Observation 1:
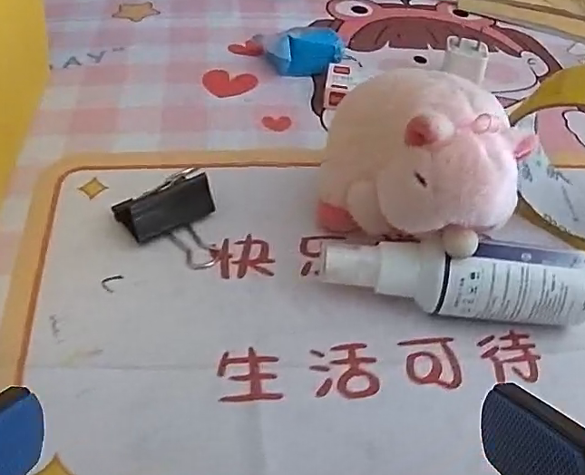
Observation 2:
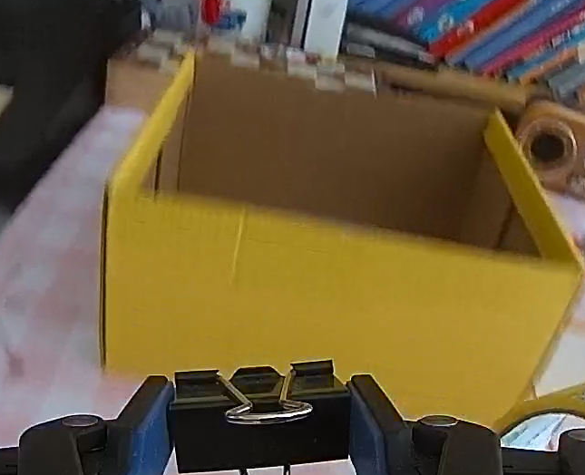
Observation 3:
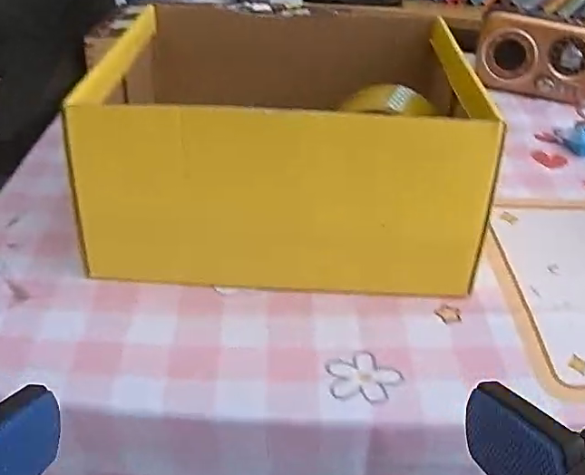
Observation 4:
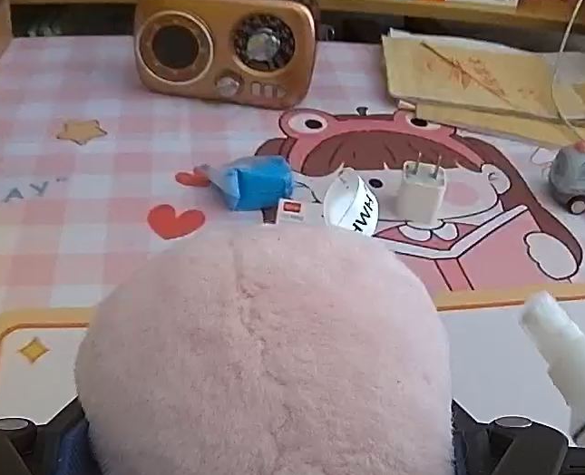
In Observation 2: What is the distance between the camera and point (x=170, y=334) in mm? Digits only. 350
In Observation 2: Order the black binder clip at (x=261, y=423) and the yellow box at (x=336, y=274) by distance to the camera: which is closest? black binder clip
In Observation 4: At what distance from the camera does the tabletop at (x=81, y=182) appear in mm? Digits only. 416
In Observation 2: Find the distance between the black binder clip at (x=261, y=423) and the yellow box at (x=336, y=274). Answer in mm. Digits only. 197
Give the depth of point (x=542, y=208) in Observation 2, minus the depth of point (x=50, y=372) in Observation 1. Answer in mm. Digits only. 126
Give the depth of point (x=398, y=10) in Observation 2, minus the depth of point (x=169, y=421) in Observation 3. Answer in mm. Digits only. 486
